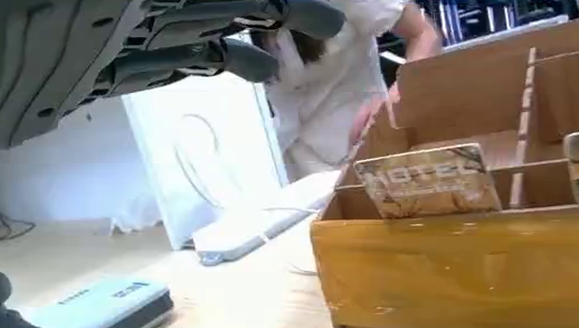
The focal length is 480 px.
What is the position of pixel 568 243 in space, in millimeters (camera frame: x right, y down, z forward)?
(110, 31, 177)

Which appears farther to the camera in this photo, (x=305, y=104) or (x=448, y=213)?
(x=305, y=104)

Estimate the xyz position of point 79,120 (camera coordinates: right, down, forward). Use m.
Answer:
(-0.378, -0.077, 0.914)

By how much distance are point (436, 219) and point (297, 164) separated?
77.8cm

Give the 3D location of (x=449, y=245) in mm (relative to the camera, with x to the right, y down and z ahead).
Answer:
(71, 36, 204)

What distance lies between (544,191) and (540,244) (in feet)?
0.111

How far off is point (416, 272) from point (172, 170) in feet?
1.234

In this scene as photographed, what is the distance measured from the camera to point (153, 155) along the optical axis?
52.7 cm

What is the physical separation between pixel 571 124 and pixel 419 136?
0.343 ft

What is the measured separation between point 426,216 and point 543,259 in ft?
0.172

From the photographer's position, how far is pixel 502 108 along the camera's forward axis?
315mm

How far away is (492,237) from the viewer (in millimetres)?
193

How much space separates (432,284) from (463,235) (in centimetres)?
3.0

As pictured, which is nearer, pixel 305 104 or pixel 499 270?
pixel 499 270

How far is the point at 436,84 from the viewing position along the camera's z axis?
0.332 m

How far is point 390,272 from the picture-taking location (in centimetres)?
22.4

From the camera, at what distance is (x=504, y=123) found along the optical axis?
0.317m

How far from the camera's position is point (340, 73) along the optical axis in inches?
37.10

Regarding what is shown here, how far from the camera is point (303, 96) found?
96.3 centimetres

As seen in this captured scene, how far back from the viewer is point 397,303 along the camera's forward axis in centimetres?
22.7
